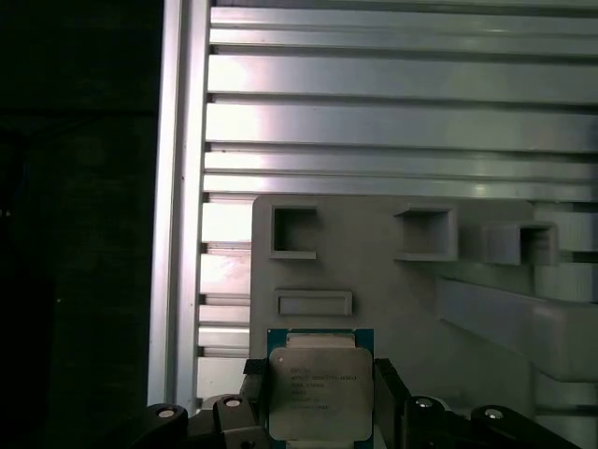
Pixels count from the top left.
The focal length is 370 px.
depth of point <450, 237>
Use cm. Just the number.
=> 24.4
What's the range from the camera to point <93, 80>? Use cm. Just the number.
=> 113.7
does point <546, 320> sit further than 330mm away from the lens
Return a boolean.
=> False
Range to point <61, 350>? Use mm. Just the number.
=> 1089
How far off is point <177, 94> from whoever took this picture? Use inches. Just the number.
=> 11.5
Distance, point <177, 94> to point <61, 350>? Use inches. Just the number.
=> 43.5
